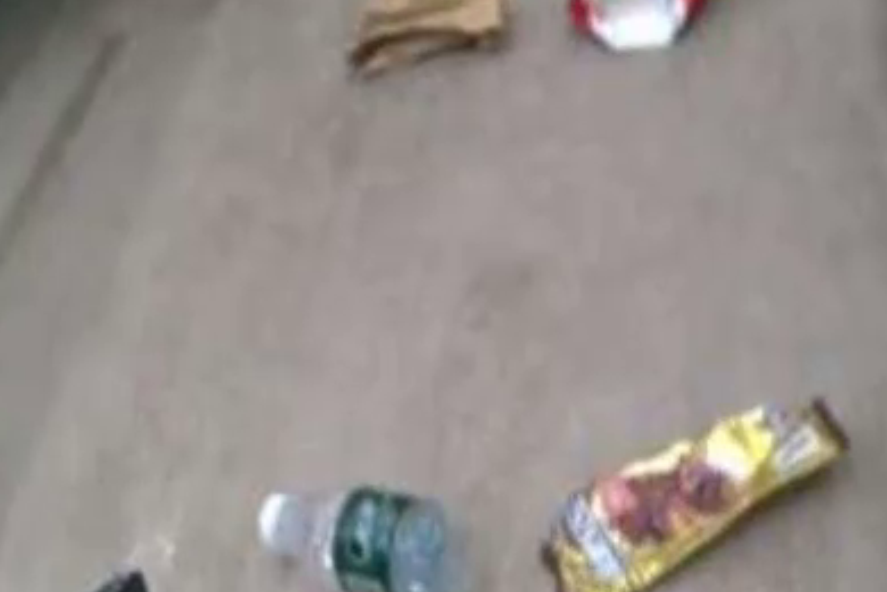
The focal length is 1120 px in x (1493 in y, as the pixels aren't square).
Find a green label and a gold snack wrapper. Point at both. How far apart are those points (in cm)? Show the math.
Green label: pixel (369, 518), depth ≈ 73.0 cm
Gold snack wrapper: pixel (642, 522), depth ≈ 73.8 cm
Gap across the image ≈ 17.9 cm
Depth gap = 73.8 - 73.0 = 0.8 cm
Total distance = sqrt(gap across the image^2 + depth gap^2) = sqrt(17.9^2 + 0.8^2) = 17.9 cm
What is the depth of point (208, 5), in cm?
147.6
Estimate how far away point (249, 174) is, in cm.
117.7
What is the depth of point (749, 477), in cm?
73.3
